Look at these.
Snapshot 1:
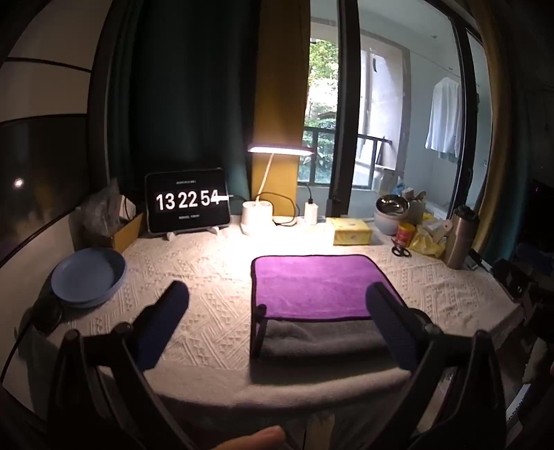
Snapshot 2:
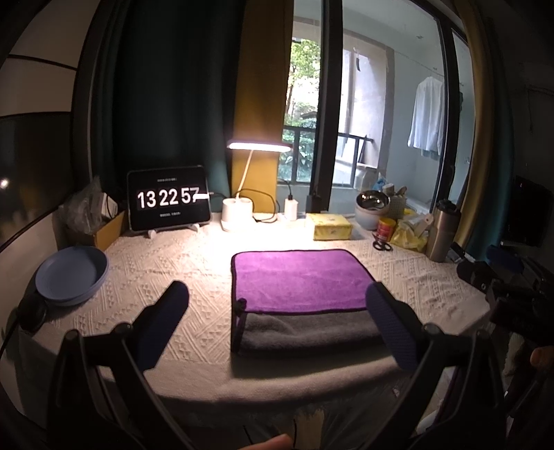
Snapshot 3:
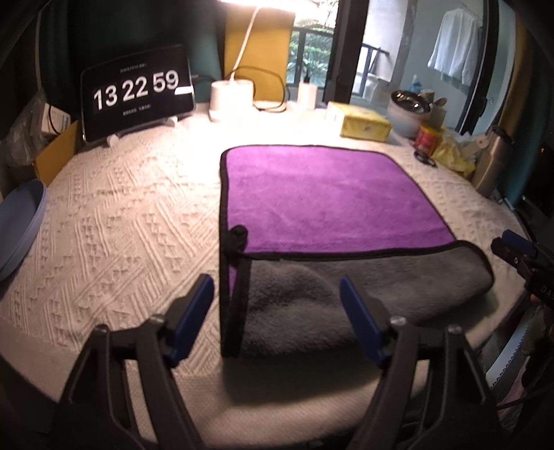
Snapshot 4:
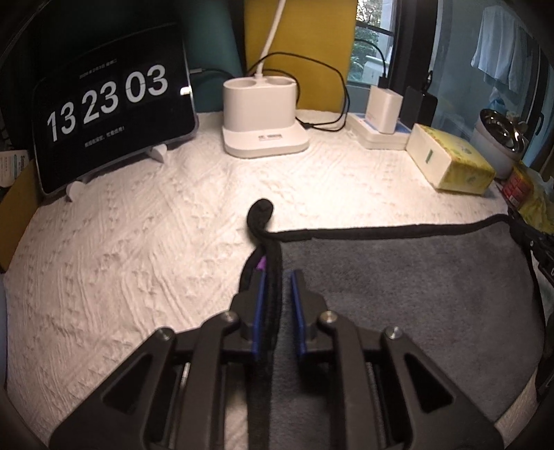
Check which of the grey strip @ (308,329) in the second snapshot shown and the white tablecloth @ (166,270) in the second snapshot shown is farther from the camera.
The white tablecloth

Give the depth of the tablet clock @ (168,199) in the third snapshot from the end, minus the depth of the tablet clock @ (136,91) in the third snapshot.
26 cm

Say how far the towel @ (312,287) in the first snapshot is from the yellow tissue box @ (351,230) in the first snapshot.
About 24 cm

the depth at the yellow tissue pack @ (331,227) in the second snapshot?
About 58 cm

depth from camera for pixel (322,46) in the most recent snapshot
About 19 cm

